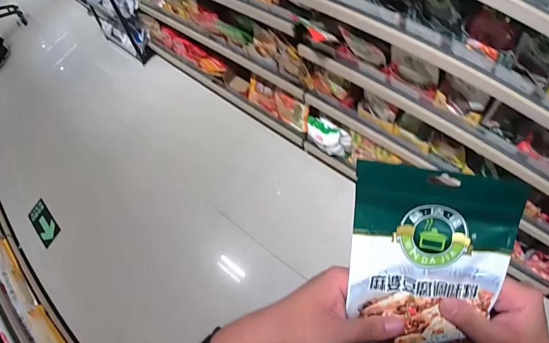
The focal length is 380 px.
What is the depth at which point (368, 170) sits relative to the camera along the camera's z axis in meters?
0.27

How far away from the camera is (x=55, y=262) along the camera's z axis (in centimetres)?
164.4

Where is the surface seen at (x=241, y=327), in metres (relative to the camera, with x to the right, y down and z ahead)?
(-0.034, 0.136, 0.312)

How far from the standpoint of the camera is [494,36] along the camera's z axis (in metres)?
0.68

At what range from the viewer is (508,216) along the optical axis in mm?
236

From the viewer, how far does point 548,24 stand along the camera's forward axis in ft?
1.72

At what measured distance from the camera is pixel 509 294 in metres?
0.24

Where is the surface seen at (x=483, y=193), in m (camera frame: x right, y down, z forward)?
(0.150, 0.018, 0.242)

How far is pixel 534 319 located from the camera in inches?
9.07

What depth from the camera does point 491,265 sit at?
245 millimetres

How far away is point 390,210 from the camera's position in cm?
27.6
